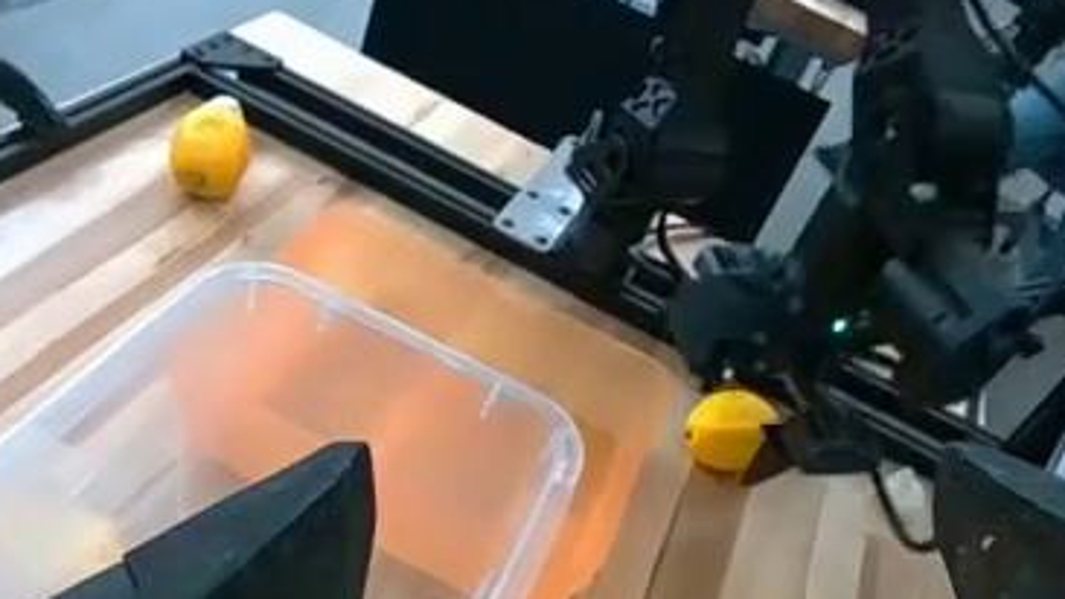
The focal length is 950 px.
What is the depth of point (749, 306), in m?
0.555
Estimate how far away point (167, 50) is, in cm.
239.4
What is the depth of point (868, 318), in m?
0.500
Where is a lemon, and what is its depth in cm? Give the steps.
Location: (213, 132)
Edges: (209, 103), (209, 199)
Span in the image = 199 - 103 = 96 px
True span ≈ 6.9 cm
Distance from the camera = focal length · true span / span in the image = 950 · 6.9 / 96 = 68.3 cm
